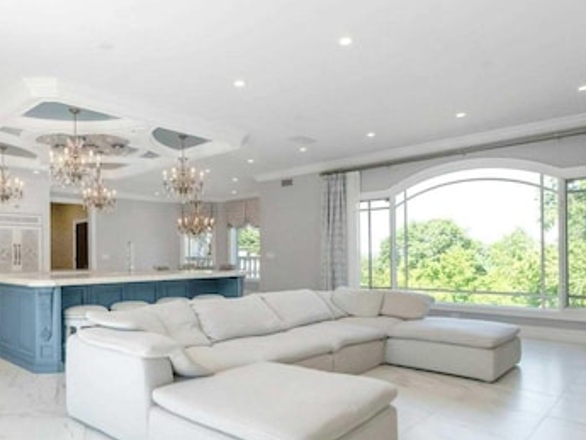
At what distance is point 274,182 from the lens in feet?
31.7

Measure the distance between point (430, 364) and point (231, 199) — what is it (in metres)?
8.75

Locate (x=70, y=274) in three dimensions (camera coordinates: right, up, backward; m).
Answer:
(-3.01, -0.74, -5.30)

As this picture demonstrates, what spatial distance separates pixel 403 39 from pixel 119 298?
4.31 meters

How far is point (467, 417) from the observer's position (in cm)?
340

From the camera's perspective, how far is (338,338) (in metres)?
4.14

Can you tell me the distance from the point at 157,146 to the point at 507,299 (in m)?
5.93

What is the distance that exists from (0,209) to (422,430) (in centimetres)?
881

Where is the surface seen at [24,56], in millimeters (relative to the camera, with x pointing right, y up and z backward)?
(-2403, 1453, -3521)

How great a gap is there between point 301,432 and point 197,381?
87 cm

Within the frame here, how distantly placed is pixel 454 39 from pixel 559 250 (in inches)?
164

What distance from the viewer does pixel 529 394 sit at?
4043mm

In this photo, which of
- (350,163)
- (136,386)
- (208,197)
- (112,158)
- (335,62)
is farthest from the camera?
(208,197)

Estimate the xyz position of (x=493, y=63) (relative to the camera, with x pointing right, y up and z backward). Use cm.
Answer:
(184, 147, -448)

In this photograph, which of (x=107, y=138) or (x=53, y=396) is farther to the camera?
(x=107, y=138)

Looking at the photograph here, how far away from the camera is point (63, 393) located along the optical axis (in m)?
3.47

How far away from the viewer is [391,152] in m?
7.92

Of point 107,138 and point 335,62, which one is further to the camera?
point 107,138

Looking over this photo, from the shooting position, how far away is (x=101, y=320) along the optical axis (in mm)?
2931

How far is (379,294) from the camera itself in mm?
5565

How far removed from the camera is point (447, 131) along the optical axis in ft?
22.4

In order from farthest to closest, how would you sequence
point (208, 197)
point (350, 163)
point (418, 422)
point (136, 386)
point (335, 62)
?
1. point (208, 197)
2. point (350, 163)
3. point (335, 62)
4. point (418, 422)
5. point (136, 386)
